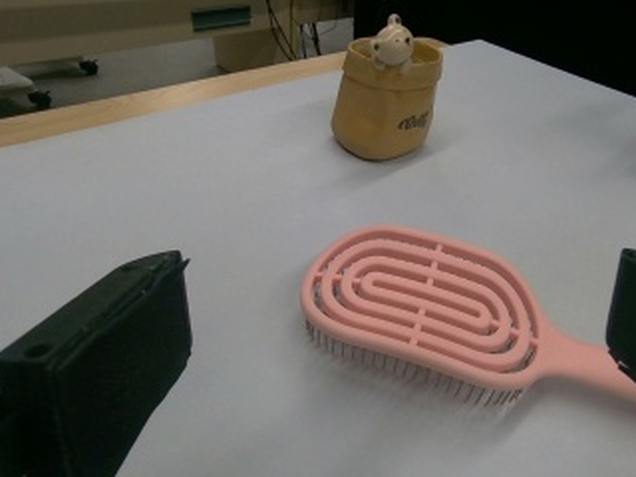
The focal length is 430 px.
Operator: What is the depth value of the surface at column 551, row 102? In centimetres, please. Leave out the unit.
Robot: 47.4
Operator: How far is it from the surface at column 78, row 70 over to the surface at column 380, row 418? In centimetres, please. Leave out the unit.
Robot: 222.4
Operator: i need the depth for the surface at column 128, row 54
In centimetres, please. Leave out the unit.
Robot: 214.0
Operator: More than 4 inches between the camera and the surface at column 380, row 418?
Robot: yep
